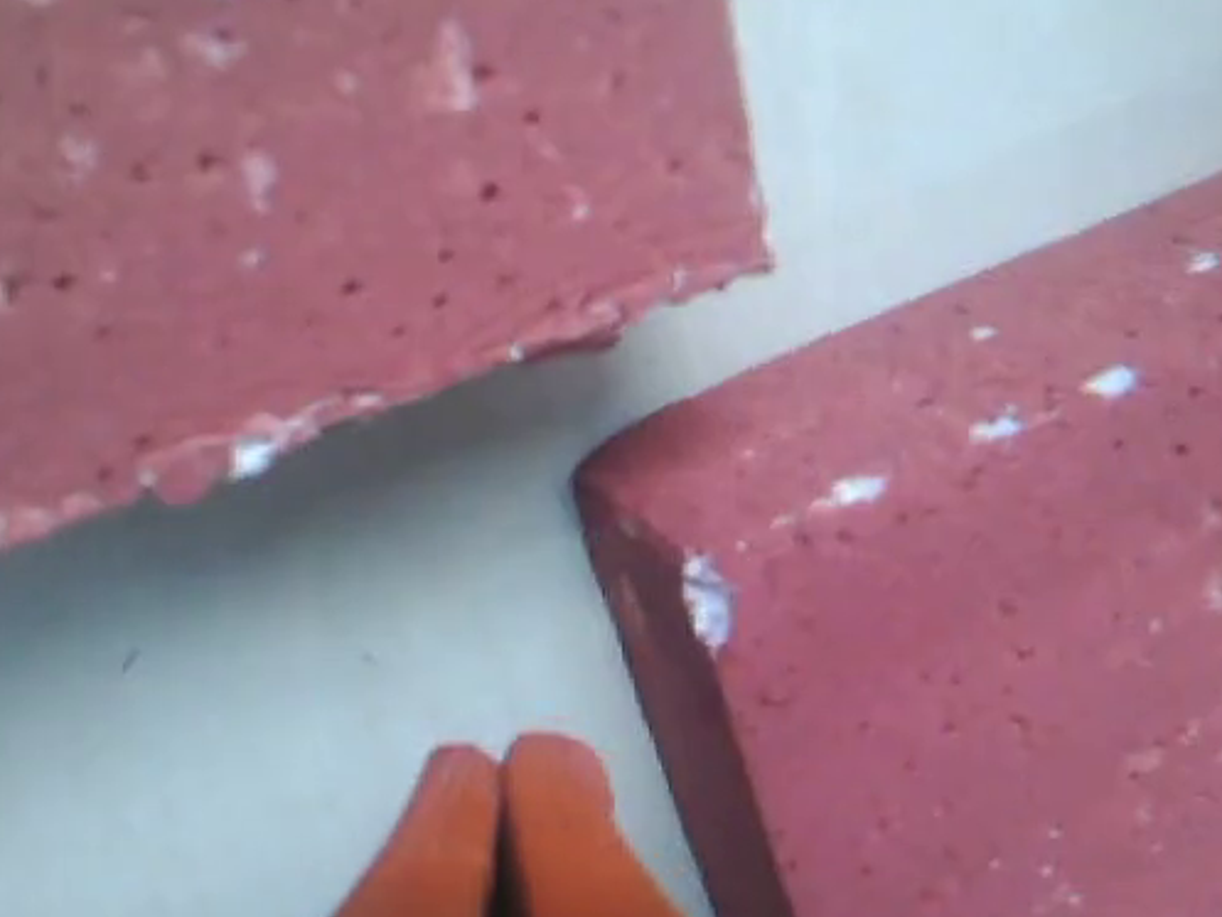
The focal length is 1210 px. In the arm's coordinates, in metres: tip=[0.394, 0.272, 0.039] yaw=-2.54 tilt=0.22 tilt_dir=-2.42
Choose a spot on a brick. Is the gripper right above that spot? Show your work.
Brick: at (950, 576)
Going straight down, the gripper lands at: (420, 620)
Offset right in the picture ≈ 0.052 m
Offset up in the picture ≈ 0.020 m
Picture right, in the arm's axes = (cos(yaw), sin(yaw)) = (cos(-2.54), sin(-2.54)) = (-0.824, -0.566)
Picture up, in the arm's axes = (-sin(yaw), cos(yaw)) = (0.566, -0.824)
Move = offset right * picture right + offset up * picture up = 0.052 * (-0.824, -0.566) + 0.020 * (0.566, -0.824) = (-0.032, -0.046) m
New position = tip + move = (0.394, 0.272) + (-0.032, -0.046) = (0.362, 0.226) m
Distance to move = sqrt((-0.032)^2 + (-0.046)^2) = 0.056 m
Lined up (within 0.02 m)? 0.056 >= 0.02, so no
